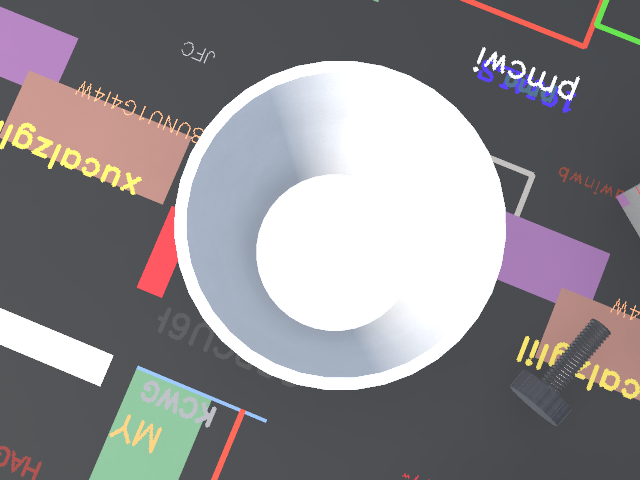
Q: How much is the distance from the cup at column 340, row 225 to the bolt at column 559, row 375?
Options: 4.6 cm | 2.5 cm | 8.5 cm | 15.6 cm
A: 8.5 cm
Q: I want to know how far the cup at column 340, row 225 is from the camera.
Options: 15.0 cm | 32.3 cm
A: 32.3 cm
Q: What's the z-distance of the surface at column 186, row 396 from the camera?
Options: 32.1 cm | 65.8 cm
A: 32.1 cm
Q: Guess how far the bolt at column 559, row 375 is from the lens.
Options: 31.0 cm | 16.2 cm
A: 31.0 cm
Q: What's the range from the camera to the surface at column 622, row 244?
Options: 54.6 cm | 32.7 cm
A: 32.7 cm
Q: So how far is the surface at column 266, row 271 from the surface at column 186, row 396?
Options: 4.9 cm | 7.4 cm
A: 4.9 cm
